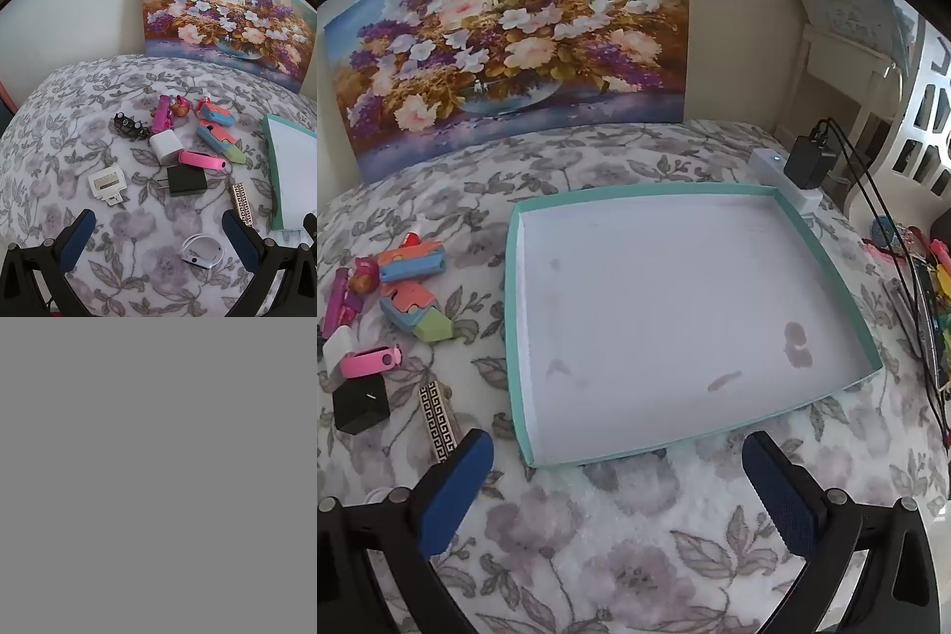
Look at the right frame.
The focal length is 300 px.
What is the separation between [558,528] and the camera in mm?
150

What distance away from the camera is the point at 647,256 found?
0.262m

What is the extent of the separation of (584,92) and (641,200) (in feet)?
0.863

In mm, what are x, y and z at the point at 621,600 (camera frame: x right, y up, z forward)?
(-4, -177, 125)

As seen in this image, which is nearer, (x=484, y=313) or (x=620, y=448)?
(x=620, y=448)

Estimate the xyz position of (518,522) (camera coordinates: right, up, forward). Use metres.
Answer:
(-0.073, -0.131, 0.149)

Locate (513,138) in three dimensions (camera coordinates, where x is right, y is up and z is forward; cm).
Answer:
(-18.6, 29.1, 39.1)

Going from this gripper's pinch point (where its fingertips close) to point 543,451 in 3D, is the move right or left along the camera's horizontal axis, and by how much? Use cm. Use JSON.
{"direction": "left", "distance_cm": 5.1}

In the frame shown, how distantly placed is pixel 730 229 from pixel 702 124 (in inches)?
11.73

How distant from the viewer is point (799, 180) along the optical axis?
0.314m

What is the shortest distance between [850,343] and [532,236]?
0.321 meters

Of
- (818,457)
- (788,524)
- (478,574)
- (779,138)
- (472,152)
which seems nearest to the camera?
(788,524)

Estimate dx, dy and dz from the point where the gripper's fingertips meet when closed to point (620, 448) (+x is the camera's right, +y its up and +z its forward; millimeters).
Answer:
(-1, -36, 55)

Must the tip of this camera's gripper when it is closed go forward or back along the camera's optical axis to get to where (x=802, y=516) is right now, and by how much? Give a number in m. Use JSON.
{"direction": "back", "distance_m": 0.069}

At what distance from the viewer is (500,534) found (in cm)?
14.3

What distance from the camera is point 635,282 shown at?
247mm

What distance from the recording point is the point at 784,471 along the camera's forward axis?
0.230ft

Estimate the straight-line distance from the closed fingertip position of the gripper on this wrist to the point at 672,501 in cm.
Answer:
8.6

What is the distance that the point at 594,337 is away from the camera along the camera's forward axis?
21.9cm

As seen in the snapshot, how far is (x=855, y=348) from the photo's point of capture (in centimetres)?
22.7

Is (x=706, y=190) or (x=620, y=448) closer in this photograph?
(x=620, y=448)

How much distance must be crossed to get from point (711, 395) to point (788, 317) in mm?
108

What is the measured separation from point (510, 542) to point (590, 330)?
0.164 m

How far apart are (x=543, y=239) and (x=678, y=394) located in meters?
0.183

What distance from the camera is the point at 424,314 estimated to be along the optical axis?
0.678 feet

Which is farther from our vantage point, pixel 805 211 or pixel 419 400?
pixel 805 211

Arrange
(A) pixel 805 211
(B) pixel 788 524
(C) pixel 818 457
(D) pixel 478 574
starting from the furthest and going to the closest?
(A) pixel 805 211
(C) pixel 818 457
(D) pixel 478 574
(B) pixel 788 524
